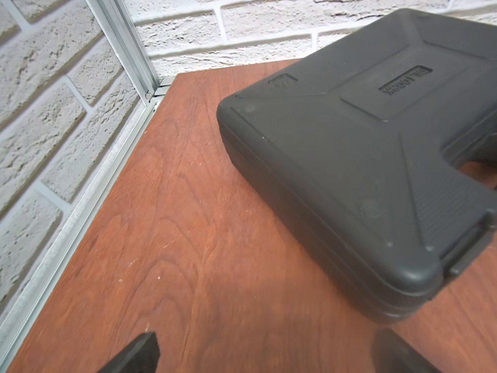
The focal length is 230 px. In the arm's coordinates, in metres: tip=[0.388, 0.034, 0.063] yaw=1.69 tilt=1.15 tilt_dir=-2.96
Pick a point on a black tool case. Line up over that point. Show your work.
Black tool case: pixel (351, 137)
Going straight down, the gripper lands at: (282, 356)
Offset right in the picture ≈ 0.054 m
Offset up in the picture ≈ 0.101 m
Picture right, in the arm's axes = (cos(yaw), sin(yaw)) = (cos(1.69), sin(1.69)) = (-0.119, 0.993)
Picture up, in the arm's axes = (-sin(yaw), cos(yaw)) = (-0.993, -0.119)
Move = offset right × picture right + offset up × picture up = 0.054 × (-0.119, 0.993) + 0.101 × (-0.993, -0.119) = (-0.107, 0.042) m
Target = tip + move = (0.388, 0.034) + (-0.107, 0.042) = (0.281, 0.076) m
Distance to move = √((-0.107)² + 0.042²) = 0.115 m
Lined up before moving (within 0.02 m)? 0.115 ≥ 0.02, so no
